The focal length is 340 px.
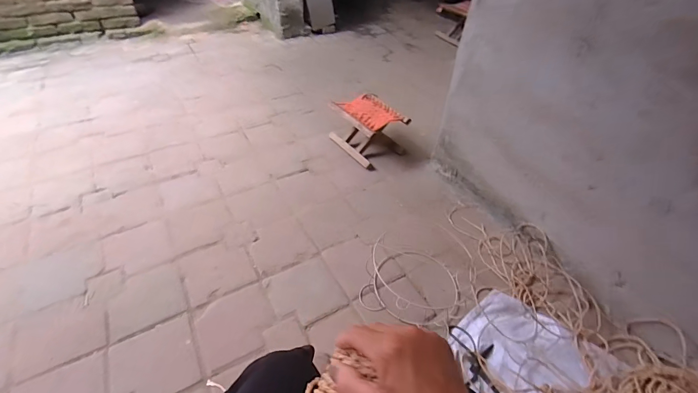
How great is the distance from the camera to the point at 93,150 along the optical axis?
1484mm

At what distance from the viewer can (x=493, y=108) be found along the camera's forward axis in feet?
3.620

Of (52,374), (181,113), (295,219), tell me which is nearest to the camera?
(52,374)

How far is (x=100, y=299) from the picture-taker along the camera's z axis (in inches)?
38.61

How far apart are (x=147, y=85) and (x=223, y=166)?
986 mm

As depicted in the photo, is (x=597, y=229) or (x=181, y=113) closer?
(x=597, y=229)

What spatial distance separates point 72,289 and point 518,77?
144.3cm

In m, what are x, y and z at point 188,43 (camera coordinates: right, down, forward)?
(-1.162, -1.110, 2.458)

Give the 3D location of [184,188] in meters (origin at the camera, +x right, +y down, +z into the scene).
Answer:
(-0.636, -0.030, 1.313)

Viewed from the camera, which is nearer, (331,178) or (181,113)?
(331,178)

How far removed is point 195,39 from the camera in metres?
2.507

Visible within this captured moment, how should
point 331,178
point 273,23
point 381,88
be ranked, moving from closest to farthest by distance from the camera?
point 331,178 < point 381,88 < point 273,23

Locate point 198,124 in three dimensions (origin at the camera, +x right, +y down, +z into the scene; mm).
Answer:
(-733, -353, 1657)

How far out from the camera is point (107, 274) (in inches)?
40.91

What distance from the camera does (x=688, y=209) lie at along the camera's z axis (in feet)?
2.542

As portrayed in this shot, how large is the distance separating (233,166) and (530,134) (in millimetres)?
1113

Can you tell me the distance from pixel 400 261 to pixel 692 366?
79.0 cm

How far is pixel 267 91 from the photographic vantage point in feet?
6.327

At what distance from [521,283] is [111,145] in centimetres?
172.5

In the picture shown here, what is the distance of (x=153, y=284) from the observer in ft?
3.322

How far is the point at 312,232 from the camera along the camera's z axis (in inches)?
46.31

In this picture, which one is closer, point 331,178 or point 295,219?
point 295,219

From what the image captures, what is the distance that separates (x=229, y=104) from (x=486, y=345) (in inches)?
64.32
